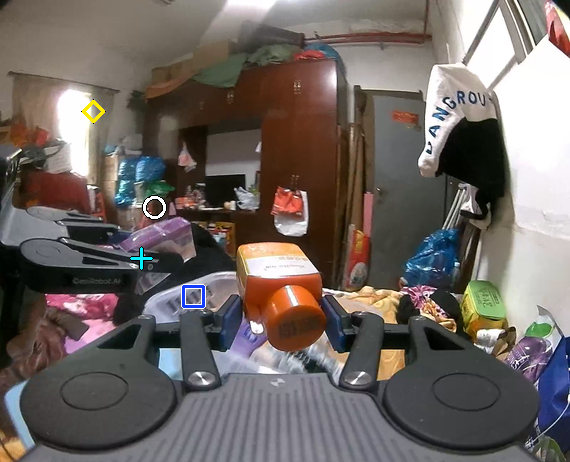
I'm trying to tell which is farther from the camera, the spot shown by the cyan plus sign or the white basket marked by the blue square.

The white basket marked by the blue square.

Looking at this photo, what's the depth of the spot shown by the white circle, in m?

Approximately 2.88 meters.

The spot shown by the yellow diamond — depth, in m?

Approximately 2.69 meters.

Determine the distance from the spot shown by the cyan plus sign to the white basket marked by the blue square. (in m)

Approximately 0.22 meters.

